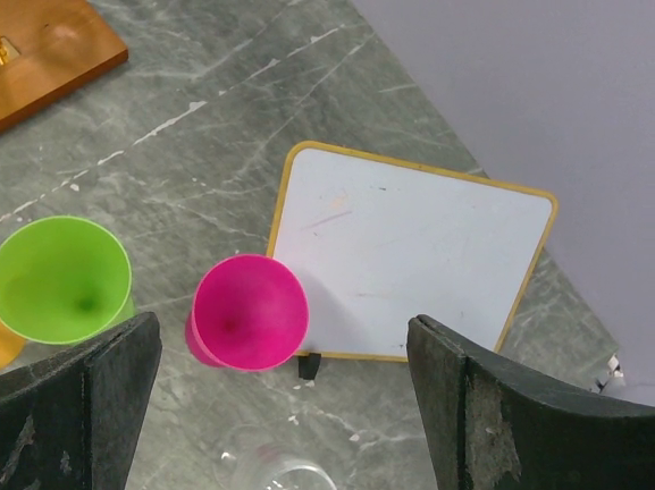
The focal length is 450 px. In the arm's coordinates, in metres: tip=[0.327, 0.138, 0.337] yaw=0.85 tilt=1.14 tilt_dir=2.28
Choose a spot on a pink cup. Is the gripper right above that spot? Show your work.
Pink cup: pixel (248, 323)
Going straight down, the gripper lands at: (216, 350)
Gap right in the image ~ 0.034 m
Gap up in the image ~ 0.028 m
Image right, in the arm's axes = (cos(yaw), sin(yaw)) = (cos(0.85), sin(0.85)) = (0.660, 0.751)
Image up, in the arm's axes = (-sin(yaw), cos(yaw)) = (-0.751, 0.660)
Move = gap right * image right + gap up * image up = 0.034 * (0.660, 0.751) + 0.028 * (-0.751, 0.660) = (0.001, 0.044) m
Target = tip + move = (0.327, 0.138) + (0.001, 0.044) = (0.328, 0.182) m
Length of the move = sqrt(0.001**2 + 0.044**2) = 0.044 m
Lined up (within 0.02 m)? 0.044 >= 0.02, so no
